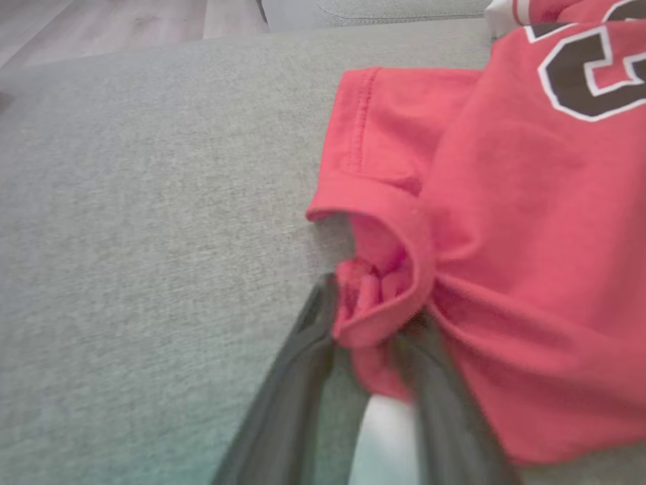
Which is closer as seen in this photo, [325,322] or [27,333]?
[325,322]

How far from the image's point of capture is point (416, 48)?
230 mm

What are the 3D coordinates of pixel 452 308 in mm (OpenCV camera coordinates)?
(37, 19, 90)

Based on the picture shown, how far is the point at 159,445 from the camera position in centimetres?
8.3

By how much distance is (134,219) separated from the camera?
0.132 m

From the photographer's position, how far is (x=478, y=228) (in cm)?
9.8

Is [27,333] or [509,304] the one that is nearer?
[509,304]

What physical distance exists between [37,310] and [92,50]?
62.95 inches

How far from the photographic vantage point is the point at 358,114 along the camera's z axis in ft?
0.527

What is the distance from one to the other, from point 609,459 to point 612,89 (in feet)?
0.445

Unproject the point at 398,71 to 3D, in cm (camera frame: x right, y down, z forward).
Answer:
(4.0, -9.1, 17.5)

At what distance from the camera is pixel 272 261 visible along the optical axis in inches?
4.51

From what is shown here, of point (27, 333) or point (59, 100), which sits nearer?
point (27, 333)

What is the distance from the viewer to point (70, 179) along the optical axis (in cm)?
15.2

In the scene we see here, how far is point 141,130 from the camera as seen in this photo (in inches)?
6.86

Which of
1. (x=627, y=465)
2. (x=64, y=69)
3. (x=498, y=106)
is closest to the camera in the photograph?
(x=627, y=465)

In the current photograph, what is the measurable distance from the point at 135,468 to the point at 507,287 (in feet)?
0.358

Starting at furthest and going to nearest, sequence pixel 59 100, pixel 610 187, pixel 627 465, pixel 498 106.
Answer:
1. pixel 59 100
2. pixel 498 106
3. pixel 610 187
4. pixel 627 465

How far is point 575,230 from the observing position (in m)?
0.096

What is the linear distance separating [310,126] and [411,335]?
0.121 metres

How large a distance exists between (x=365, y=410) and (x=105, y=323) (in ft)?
0.268

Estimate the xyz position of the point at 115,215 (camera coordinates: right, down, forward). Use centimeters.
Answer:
(-7.9, -1.0, 13.4)

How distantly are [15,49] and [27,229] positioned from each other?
1.795 metres
